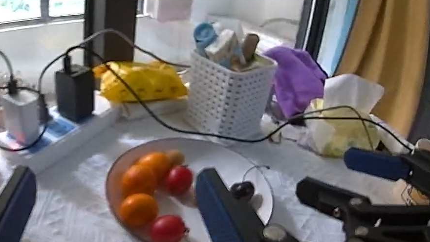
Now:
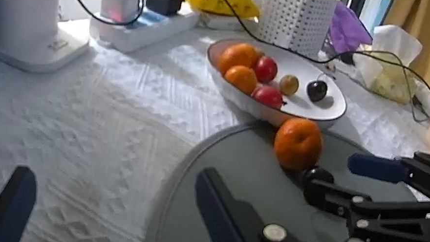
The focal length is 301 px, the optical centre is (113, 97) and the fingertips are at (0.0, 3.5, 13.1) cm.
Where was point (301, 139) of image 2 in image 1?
out of view
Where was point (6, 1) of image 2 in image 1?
out of view
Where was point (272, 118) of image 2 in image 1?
out of view
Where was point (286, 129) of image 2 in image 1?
out of view
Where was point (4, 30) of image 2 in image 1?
out of view
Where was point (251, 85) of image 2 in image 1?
[150, 215]
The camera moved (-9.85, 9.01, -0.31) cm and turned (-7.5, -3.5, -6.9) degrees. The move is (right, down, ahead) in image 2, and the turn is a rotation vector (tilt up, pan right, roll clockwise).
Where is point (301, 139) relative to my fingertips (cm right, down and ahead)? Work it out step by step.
In image 1: out of view, so can't triangulate
Depth ≈ 20.3 cm
Right of the camera ≈ 15.0 cm
Down from the camera ≈ 3.3 cm
Offset = (right, down, depth) - fingertips = (15.0, 3.3, 20.3) - (0.0, 3.5, 13.1) = (15.0, -0.2, 7.2) cm
Would closing now pinch that exact spot? no
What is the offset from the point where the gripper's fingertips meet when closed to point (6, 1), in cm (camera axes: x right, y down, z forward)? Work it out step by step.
In image 1: out of view, so can't triangulate
Depth ≈ 27.8 cm
Right of the camera ≈ -10.8 cm
Down from the camera ≈ -9.6 cm
Offset = (right, down, depth) - fingertips = (-10.8, -9.6, 27.8) - (0.0, 3.5, 13.1) = (-10.8, -13.1, 14.7) cm
Would closing now pinch that exact spot? no
